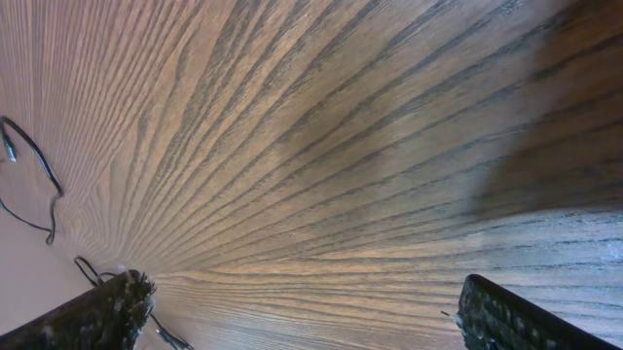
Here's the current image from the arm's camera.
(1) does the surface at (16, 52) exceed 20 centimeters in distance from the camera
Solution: Yes
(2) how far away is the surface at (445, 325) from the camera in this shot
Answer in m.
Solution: About 0.143 meters
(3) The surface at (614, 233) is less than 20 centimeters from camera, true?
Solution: Yes
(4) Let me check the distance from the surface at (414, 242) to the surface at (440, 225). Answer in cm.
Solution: About 1.6 centimeters
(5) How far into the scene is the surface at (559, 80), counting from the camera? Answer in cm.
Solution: About 7.4 centimeters
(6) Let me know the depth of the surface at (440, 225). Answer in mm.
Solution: About 115 millimeters
